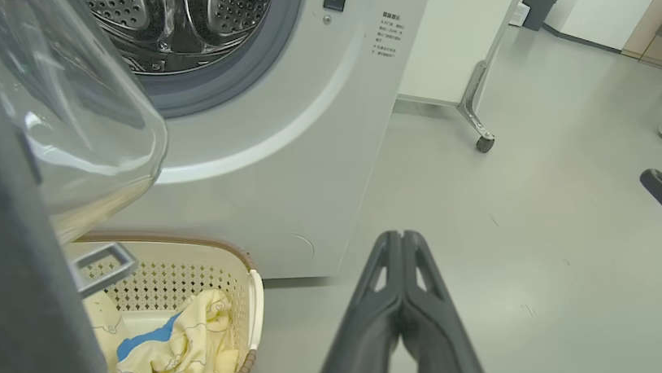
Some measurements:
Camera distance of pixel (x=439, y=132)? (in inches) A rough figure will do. ~50 inches
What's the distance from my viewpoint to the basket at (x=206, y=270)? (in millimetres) ~575 millimetres
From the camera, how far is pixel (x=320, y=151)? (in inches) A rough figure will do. ~20 inches
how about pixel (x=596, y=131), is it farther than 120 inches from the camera no
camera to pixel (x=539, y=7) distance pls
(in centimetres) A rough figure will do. ~297 centimetres
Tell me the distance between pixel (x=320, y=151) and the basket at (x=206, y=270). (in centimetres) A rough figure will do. ~23 centimetres
